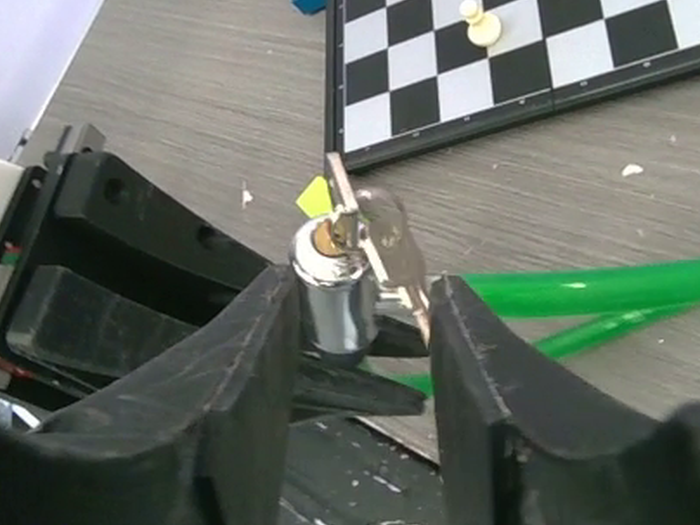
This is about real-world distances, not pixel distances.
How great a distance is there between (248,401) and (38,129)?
729 mm

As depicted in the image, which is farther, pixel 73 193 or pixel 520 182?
pixel 520 182

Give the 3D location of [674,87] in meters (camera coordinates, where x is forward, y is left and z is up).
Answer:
(0.408, -0.183, 0.098)

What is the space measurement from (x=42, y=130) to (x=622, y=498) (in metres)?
0.784

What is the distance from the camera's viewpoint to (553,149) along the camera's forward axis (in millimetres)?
437

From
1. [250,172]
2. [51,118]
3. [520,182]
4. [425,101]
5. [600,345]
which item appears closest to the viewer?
[600,345]

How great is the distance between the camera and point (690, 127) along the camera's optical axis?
397 millimetres

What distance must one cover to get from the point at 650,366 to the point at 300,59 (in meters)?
0.348

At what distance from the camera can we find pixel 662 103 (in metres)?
0.409

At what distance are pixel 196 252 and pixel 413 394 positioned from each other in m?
0.081

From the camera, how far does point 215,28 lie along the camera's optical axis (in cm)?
64.7

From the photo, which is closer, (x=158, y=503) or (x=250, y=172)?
(x=158, y=503)

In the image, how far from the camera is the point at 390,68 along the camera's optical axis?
1.630 ft

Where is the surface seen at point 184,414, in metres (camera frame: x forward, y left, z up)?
(0.081, 0.017, -0.016)

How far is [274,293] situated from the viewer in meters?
0.132

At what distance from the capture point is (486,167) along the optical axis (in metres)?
0.458

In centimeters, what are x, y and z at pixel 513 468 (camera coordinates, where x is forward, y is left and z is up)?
(7.1, -1.5, -1.9)

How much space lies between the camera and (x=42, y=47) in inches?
32.12

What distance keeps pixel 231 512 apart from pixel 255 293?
0.044m

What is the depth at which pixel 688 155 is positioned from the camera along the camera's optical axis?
0.393 meters

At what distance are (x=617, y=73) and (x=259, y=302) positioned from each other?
1.129 ft

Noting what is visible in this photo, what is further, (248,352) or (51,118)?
(51,118)

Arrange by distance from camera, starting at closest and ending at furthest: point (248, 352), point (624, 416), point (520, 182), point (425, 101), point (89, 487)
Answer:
1. point (89, 487)
2. point (624, 416)
3. point (248, 352)
4. point (520, 182)
5. point (425, 101)
